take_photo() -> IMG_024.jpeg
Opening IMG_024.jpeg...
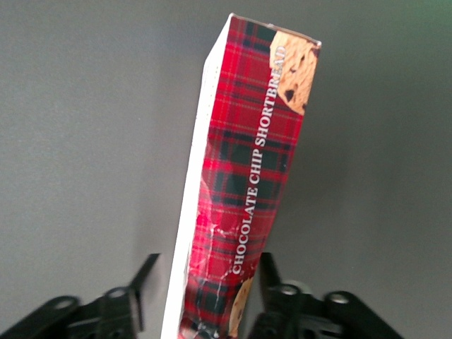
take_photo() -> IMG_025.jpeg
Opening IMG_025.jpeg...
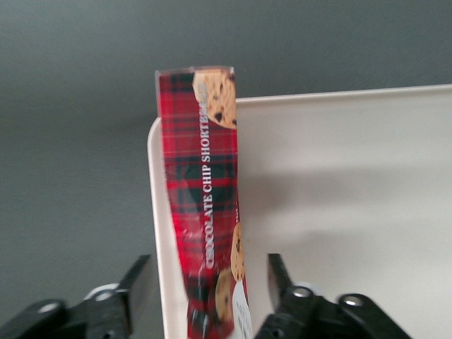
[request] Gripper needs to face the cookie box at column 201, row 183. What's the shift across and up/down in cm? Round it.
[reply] Left by 0 cm, then up by 5 cm.
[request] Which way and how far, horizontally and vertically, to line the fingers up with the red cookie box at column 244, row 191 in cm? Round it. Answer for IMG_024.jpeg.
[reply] Right by 2 cm, then up by 5 cm.
